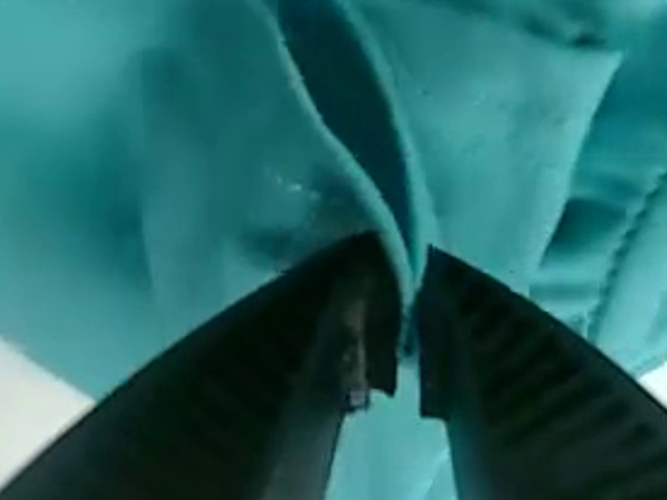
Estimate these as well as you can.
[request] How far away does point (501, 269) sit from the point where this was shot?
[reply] Roughly 13.7cm
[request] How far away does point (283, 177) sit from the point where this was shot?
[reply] Roughly 13.9cm
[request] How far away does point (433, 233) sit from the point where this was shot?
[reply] Roughly 13.7cm
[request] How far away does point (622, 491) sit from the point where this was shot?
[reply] Roughly 9.2cm
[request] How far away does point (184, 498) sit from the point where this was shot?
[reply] Roughly 9.3cm
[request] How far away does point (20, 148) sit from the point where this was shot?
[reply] Roughly 15.2cm
